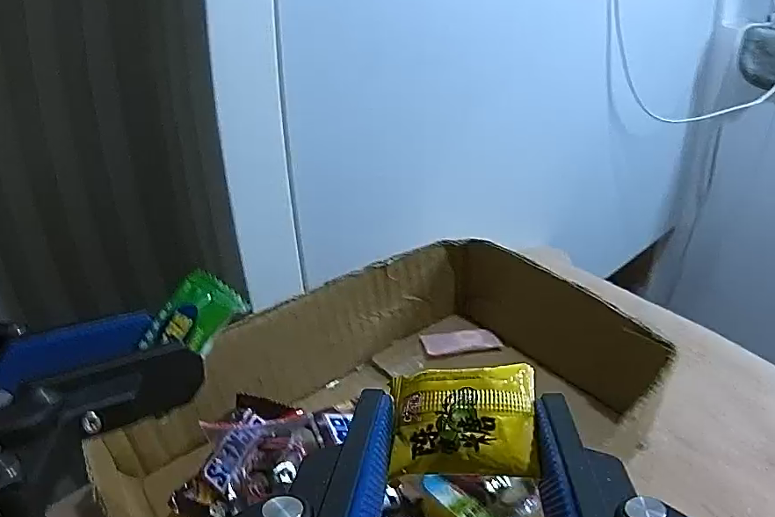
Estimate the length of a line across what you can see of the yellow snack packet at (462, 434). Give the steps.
True span ≈ 2.4 cm
Opposite edges: (461, 370), (463, 474)
Apparent span = √((463 − 461)² + (474 − 370)²) = 104 px
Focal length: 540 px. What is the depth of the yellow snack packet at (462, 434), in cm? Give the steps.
Depth = focal length × true span / apparent span = 540 × 2.4 / 104 = 12.5 cm
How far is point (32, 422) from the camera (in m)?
0.087
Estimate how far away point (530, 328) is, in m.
0.334
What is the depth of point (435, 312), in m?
0.363
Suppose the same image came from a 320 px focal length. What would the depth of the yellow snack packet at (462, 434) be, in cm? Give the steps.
Depth = focal length × true span / apparent span = 320 × 2.4 / 104 = 7.4 cm
